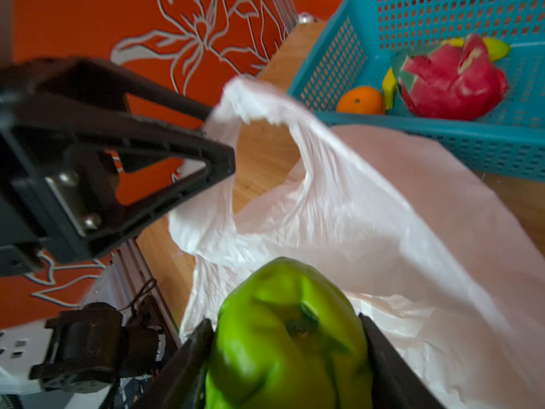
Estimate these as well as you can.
Query: Need the closer of the spot at column 32, row 111 and the spot at column 364, row 76 to the camera.
Result: The spot at column 32, row 111.
Query: Does the spot at column 73, row 220 sit beyond the 6 inches mark from the camera? Reply YES or NO.
Result: NO.
Query: From the spot at column 73, row 220, how far is the spot at column 230, row 327? A rough figure will do. Say it as you would aloud.
Result: Three inches.
Query: Where along the depth axis is the spot at column 234, row 321, counting from the camera? A rough figure will do. Say it as you would aloud.
Result: Three inches.
Query: What's the depth to the spot at column 230, row 327? A rough figure will do. Say it as you would aloud.
Result: Three inches.
Query: distance camera the spot at column 49, row 203
A rough figure will do. Say it as you would aloud.
Result: Four inches.
